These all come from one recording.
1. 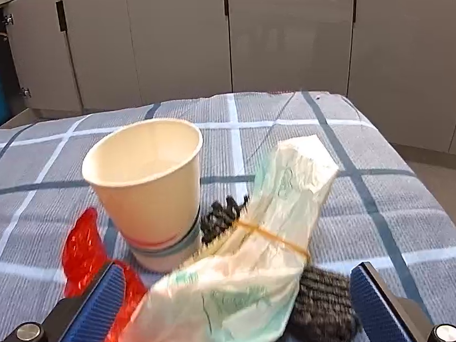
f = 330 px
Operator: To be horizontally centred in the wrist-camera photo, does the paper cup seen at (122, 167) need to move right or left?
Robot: Right
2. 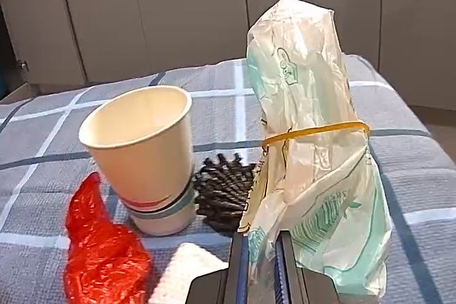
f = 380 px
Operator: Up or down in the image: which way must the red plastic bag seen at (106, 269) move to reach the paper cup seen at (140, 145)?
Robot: Up
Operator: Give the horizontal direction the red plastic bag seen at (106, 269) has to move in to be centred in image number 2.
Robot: Right
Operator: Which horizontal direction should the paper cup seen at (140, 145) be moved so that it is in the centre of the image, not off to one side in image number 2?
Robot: Right
